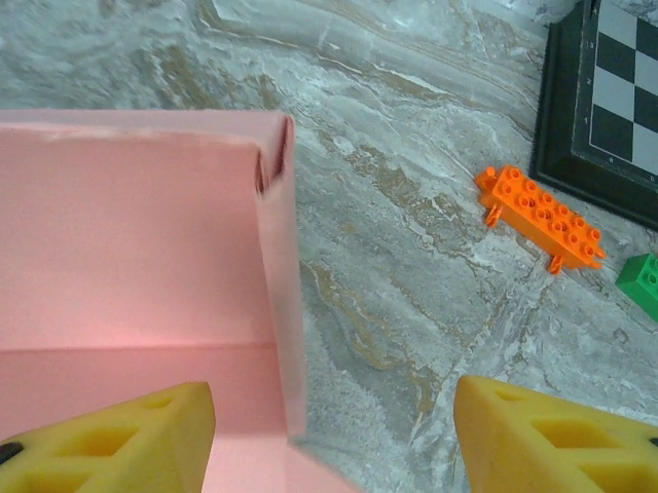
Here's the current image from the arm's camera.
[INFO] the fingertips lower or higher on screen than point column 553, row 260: lower
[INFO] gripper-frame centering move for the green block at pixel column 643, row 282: right by 9.7 inches, then down by 3.5 inches
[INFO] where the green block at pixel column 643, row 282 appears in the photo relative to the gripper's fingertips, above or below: above
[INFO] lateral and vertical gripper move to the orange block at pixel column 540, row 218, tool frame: right by 6.2 inches, then down by 1.4 inches
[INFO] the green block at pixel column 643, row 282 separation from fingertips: 13.1 inches
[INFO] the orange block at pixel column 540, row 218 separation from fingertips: 10.5 inches
